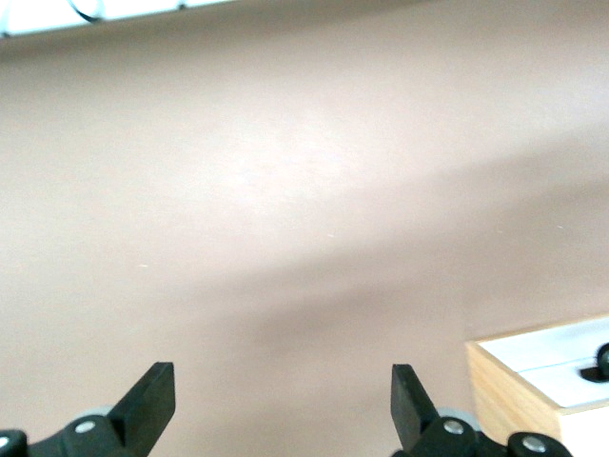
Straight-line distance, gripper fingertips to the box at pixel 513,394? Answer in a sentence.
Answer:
Measured from the fingertips, the box at pixel 513,394 is 0.415 meters away.
